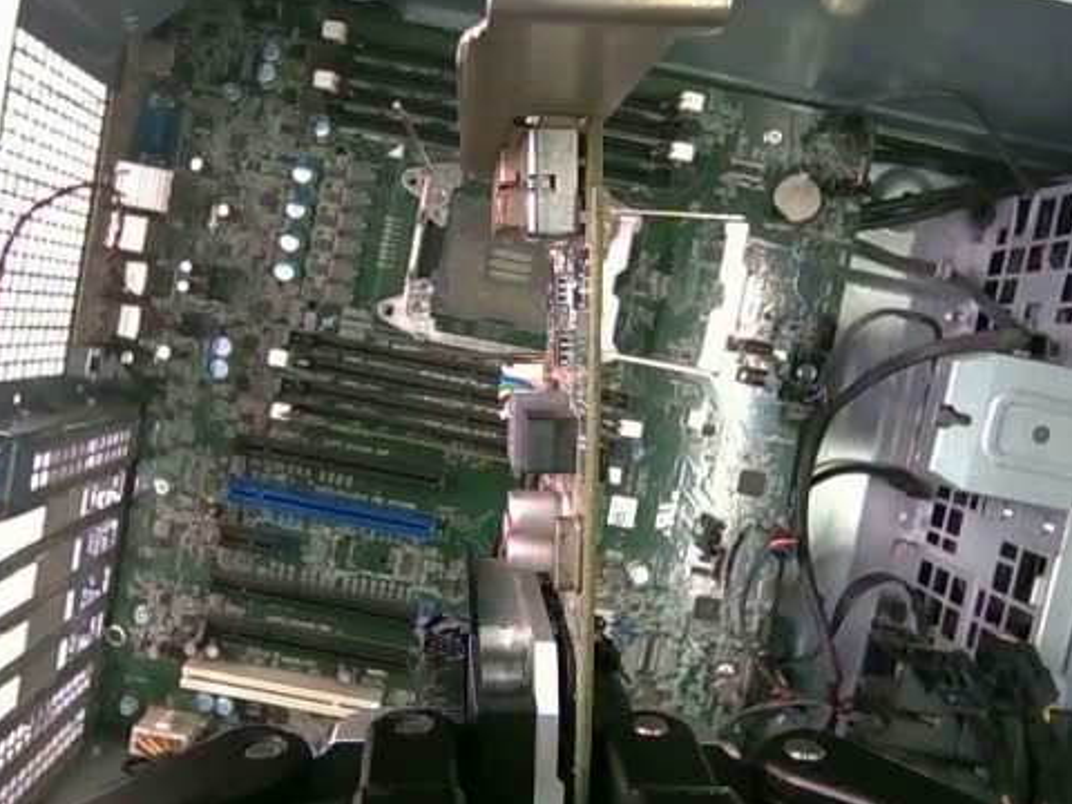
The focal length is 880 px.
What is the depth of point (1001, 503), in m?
0.339
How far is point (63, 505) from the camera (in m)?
0.316
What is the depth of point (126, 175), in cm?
34.0
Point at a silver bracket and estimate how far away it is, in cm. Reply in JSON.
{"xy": [1026, 429], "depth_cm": 29.7}
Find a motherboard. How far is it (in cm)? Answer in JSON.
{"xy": [340, 311], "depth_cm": 37.4}
